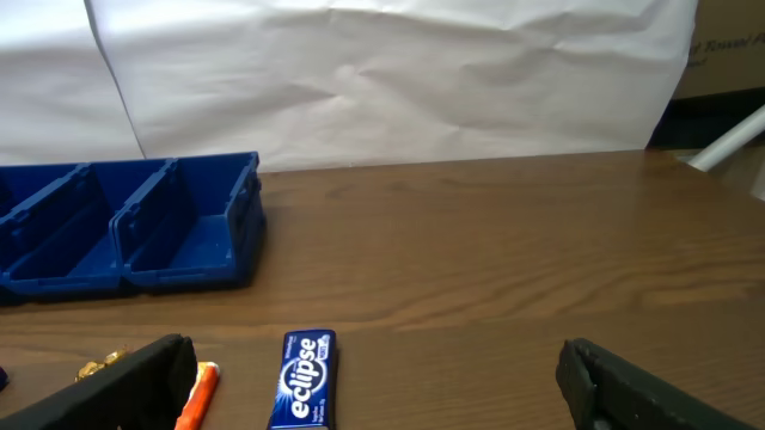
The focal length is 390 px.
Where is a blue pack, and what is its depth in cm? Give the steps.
Pixel: (304, 407)
Endpoints: (278, 377), (334, 380)
Size in pixels = √((334 − 278)² + (380 − 377)²) = 56 px
Actual size ≈ 3.8 cm
Depth = focal length × actual size / size in pixels = 390 × 3.8 / 56 = 26.5 cm
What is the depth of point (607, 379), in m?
0.08
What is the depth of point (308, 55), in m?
0.51
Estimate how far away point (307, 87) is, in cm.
53.2
